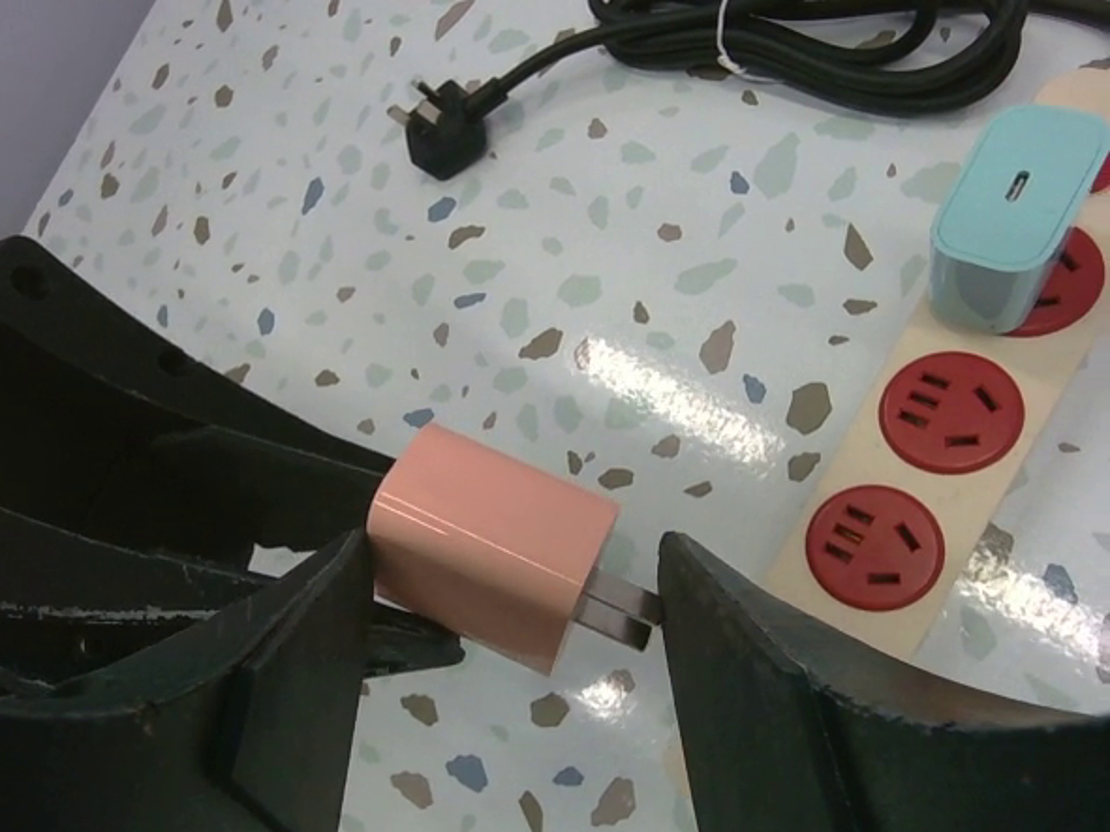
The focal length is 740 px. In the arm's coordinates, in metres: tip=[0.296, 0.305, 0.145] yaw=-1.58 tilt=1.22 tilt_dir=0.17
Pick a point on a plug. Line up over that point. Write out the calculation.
Plug: at (491, 545)
Going straight down, the gripper lands at: (686, 610)
Offset right in the picture: about 0.000 m
Offset up in the picture: about -0.001 m
Picture right, in the arm's axes = (cos(yaw), sin(yaw)) = (cos(-1.58), sin(-1.58)) = (-0.009, -1.000)
Picture up, in the arm's axes = (-sin(yaw), cos(yaw)) = (1.000, -0.009)
Move = offset right * picture right + offset up * picture up = 0.000 * (-0.009, -1.000) + (-0.001) * (1.000, -0.009) = (-0.001, 0.000) m
Target = tip + move = (0.296, 0.305) + (-0.001, 0.000) = (0.295, 0.305) m
Distance to move = sqrt((-0.001)^2 + 0.000^2) = 0.001 m
Lined up to begin with (within 0.02 m)? 0.001 < 0.02, so yes
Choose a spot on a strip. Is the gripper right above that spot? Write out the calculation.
Strip: at (900, 481)
Going straight down, the gripper lands at: (686, 610)
Offset right in the picture: about 0.074 m
Offset up in the picture: about 0.031 m
Picture right, in the arm's axes = (cos(yaw), sin(yaw)) = (cos(-1.58), sin(-1.58)) = (-0.009, -1.000)
Picture up, in the arm's axes = (-sin(yaw), cos(yaw)) = (1.000, -0.009)
Move = offset right * picture right + offset up * picture up = 0.074 * (-0.009, -1.000) + 0.031 * (1.000, -0.009) = (0.030, -0.074) m
Target = tip + move = (0.296, 0.305) + (0.030, -0.074) = (0.326, 0.231) m
Distance to move = sqrt(0.030^2 + (-0.074)^2) = 0.080 m
Lined up (within 0.02 m)? 0.080 >= 0.02, so no
